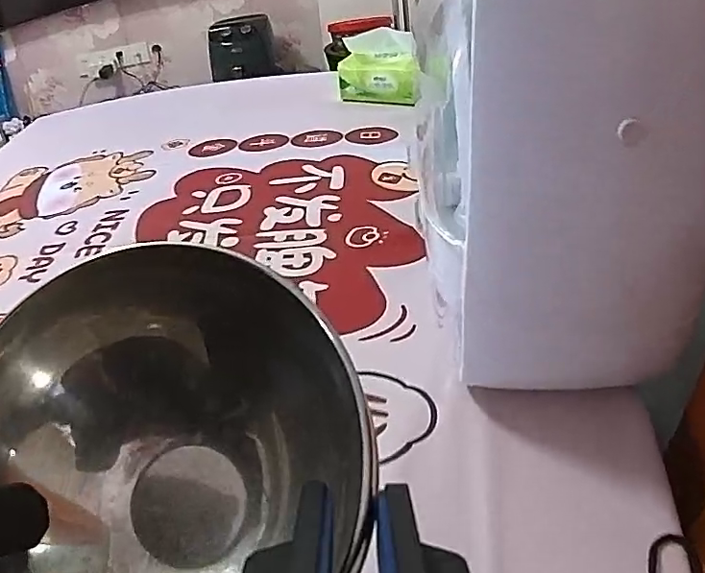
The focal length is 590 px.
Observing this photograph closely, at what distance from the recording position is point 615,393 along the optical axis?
348 mm

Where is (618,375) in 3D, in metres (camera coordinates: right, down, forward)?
(0.158, 0.050, 0.323)

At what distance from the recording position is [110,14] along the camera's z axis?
2015mm

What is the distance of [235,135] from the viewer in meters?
0.748

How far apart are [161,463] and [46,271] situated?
17.72 inches

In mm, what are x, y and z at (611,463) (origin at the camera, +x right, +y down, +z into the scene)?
(150, 99, 307)

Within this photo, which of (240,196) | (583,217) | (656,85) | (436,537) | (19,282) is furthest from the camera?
(240,196)

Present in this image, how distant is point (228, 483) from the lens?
0.158 m

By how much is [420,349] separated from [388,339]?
0.99 inches

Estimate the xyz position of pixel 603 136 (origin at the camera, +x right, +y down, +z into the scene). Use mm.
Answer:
(107, -66, 231)

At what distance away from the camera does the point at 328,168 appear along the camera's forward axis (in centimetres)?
63.8

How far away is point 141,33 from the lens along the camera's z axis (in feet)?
6.752

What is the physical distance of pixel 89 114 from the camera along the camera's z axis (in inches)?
37.07

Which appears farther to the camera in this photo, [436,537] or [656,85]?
[436,537]

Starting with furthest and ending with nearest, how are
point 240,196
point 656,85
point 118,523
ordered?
1. point 240,196
2. point 656,85
3. point 118,523

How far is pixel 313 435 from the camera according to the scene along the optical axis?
14.1cm

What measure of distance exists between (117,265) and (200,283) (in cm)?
2.5

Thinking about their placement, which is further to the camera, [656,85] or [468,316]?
[468,316]

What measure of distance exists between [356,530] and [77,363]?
0.100 m

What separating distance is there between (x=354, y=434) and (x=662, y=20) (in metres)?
0.206

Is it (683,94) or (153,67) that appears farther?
(153,67)

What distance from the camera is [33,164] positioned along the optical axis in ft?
2.580

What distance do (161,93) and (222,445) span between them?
937 millimetres
